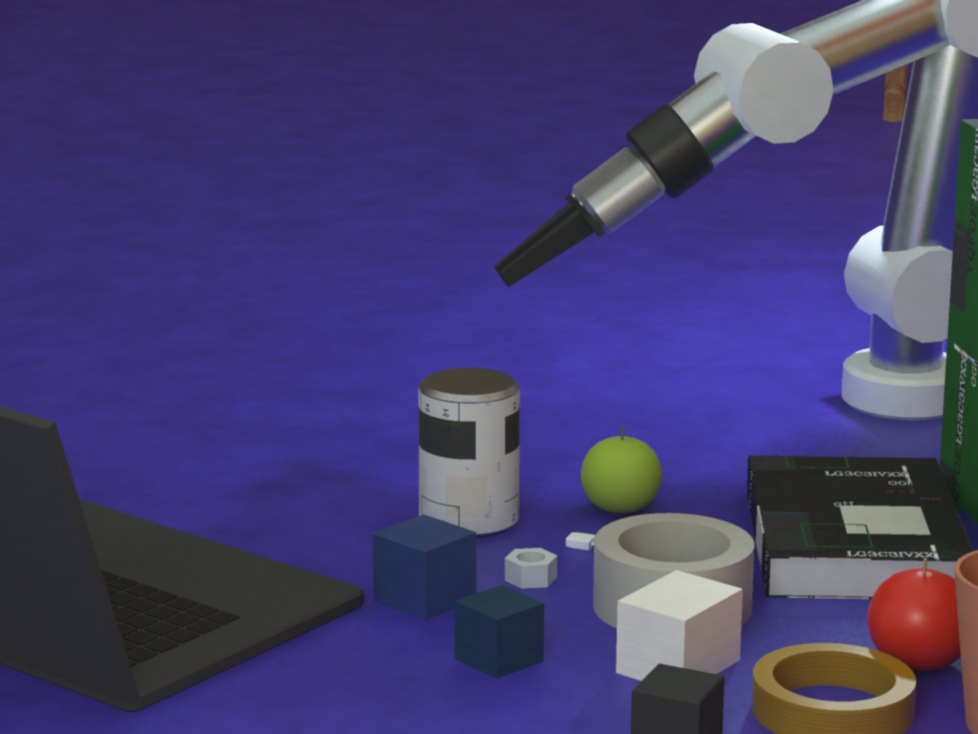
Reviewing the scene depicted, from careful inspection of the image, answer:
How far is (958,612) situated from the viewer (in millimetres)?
1540

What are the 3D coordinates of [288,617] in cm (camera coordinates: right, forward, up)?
(-13.3, 168.5, -16.6)

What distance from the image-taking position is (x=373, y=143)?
3.12 meters

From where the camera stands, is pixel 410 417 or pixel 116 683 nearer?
pixel 116 683

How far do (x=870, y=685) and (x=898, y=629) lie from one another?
0.04 meters

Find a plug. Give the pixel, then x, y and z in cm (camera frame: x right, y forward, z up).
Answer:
(580,541), at (6.6, 183.4, -12.5)

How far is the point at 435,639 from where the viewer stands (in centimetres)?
168.2

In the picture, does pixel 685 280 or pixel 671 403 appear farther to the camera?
pixel 685 280

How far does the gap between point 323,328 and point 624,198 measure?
48.7 centimetres

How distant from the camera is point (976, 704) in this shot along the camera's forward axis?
153.7cm

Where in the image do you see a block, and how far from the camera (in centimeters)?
(424, 566), 170.1 centimeters

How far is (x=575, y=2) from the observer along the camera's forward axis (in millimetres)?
4126

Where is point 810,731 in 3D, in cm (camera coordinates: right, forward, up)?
(19.4, 153.3, -21.9)

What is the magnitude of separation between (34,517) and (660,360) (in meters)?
0.87

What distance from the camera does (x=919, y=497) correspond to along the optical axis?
1.86 metres

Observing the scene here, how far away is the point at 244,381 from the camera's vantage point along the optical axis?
2211 millimetres

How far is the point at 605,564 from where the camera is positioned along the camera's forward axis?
1.70 metres

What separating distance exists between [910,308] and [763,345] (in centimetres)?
25.1

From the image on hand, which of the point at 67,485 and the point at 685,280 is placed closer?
the point at 67,485
